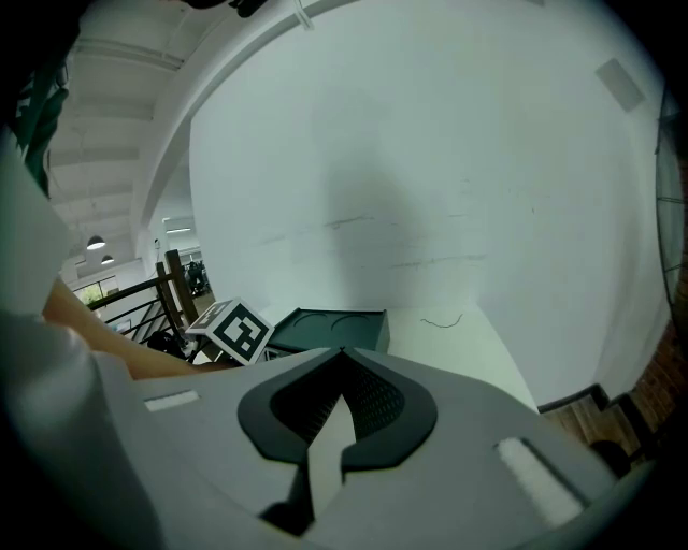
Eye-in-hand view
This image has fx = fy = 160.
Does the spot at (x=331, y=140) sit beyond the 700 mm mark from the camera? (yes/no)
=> no
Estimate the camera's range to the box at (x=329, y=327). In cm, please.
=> 34.0 cm
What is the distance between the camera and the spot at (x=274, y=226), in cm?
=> 56.7 cm
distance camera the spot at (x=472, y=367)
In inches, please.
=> 8.7 in
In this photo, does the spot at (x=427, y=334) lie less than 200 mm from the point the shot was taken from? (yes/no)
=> no
